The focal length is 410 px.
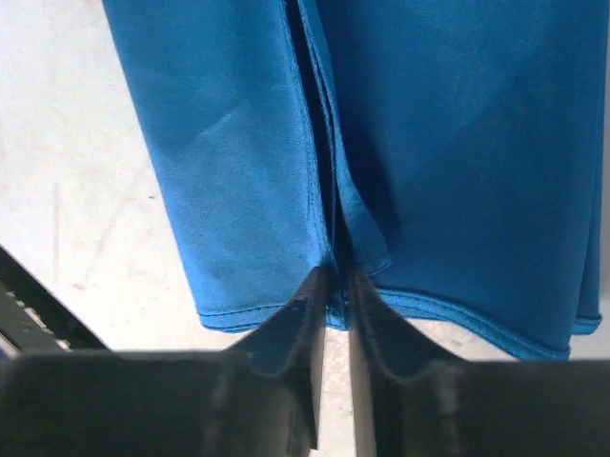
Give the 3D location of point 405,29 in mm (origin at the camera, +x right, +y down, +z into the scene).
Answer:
(30, -59, 119)

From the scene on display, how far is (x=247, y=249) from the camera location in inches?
6.18

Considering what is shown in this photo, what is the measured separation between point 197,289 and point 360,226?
74 millimetres

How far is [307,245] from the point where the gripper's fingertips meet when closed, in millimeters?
15

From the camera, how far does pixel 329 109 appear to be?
13.0cm

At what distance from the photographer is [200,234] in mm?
161

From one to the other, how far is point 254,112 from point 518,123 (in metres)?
0.083

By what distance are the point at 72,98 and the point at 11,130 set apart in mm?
50

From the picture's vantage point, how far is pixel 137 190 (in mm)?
200

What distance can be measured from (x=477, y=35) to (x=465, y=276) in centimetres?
7.4

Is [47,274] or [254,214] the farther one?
[47,274]

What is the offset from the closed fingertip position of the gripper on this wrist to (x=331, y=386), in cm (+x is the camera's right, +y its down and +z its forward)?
(0.1, 5.8, 4.6)

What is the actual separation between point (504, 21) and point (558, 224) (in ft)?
0.195

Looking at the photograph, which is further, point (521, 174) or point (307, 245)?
point (307, 245)

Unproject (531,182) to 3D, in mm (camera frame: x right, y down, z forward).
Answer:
(67, -14, 116)

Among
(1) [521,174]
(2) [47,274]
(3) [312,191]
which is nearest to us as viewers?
(1) [521,174]

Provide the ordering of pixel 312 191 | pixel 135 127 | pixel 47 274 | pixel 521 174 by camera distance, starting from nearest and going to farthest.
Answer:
pixel 521 174 → pixel 312 191 → pixel 135 127 → pixel 47 274

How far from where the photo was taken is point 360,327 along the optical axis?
9.4cm

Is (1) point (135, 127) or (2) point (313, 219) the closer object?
(2) point (313, 219)

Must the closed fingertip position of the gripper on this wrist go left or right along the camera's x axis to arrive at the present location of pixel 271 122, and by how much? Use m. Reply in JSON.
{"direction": "left", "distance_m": 0.023}

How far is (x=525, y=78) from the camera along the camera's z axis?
0.109m

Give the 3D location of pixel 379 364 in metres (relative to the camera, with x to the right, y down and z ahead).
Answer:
(0.012, 0.022, 0.067)

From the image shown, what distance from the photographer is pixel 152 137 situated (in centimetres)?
15.4

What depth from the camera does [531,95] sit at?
110 mm

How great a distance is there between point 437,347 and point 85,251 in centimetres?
21.0

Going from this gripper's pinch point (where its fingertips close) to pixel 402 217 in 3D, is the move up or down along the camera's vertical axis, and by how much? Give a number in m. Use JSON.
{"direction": "up", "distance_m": 0.021}

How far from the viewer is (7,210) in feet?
0.806
